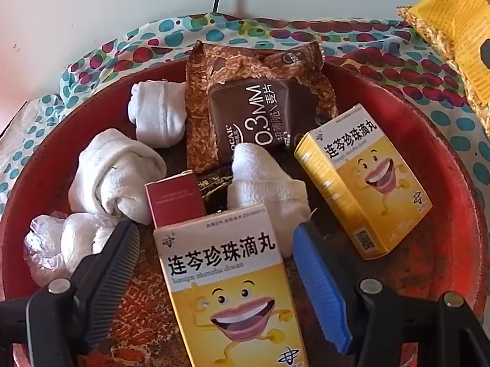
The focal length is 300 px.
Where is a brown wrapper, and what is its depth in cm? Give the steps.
Location: (264, 97)
Edge pixels: (187, 107), (336, 103)
Size in the image = √((336 - 187)² + (107 - 103)²) = 149 px
Actual size ≈ 12.0 cm
Depth = focal length × actual size / size in the image = 300 × 12.0 / 149 = 24.2 cm
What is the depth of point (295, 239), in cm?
11.6
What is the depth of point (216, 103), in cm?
22.8
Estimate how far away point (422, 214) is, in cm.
15.1
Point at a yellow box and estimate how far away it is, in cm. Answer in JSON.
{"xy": [355, 165], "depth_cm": 16.3}
